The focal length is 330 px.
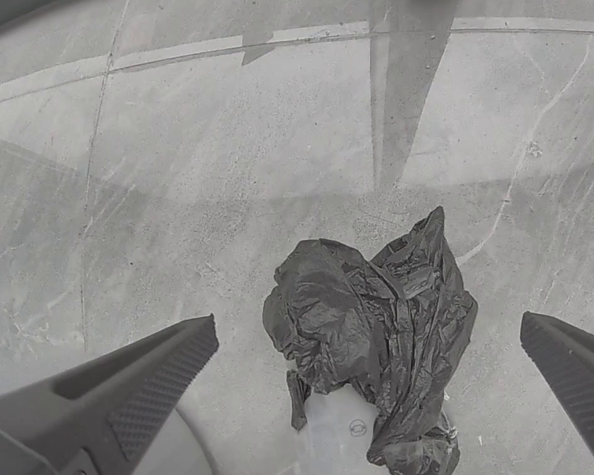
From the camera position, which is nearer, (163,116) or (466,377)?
(466,377)

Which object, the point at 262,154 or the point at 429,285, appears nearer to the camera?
the point at 429,285

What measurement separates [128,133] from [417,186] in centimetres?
24.5

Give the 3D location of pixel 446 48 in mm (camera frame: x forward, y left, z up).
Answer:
(213, -118, 149)

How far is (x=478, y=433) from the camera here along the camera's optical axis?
200 millimetres

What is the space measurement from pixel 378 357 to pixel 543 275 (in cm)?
15.5

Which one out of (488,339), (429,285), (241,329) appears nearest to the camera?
(429,285)

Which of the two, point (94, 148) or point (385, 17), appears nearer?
point (385, 17)

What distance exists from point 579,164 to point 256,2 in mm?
313

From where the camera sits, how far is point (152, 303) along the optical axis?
0.838 feet

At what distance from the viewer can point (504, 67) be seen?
0.664 feet

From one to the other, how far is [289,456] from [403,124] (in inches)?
10.17

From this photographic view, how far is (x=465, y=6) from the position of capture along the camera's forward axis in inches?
8.25

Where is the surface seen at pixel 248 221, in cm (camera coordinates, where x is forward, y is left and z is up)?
(24.1, 3.5, 1.1)

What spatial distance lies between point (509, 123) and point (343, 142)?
0.427 feet

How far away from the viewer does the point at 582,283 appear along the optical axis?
18.7cm

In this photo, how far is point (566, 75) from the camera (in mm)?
190

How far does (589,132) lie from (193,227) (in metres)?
0.325

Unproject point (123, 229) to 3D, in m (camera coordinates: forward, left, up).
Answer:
(0.263, 0.143, 0.002)

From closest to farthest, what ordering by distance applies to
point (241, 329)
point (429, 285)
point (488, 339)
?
point (429, 285)
point (488, 339)
point (241, 329)

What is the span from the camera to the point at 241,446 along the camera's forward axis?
235mm

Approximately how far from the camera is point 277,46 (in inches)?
9.54

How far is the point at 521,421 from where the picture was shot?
193 millimetres
